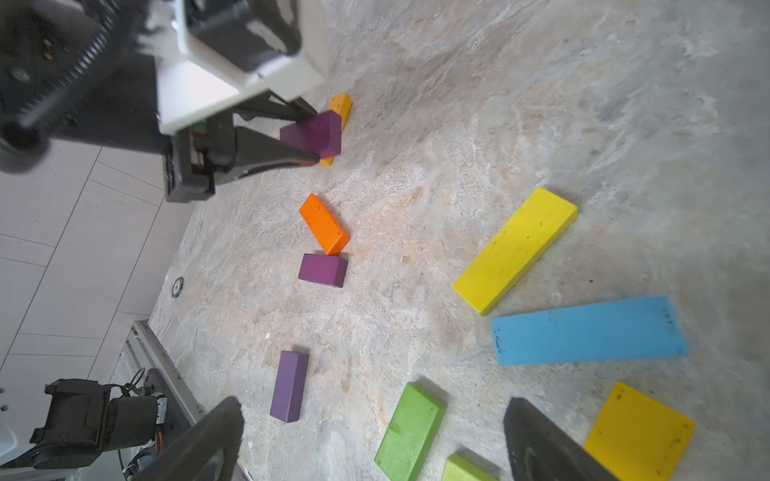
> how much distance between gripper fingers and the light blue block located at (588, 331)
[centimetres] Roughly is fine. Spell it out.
Fourteen centimetres.
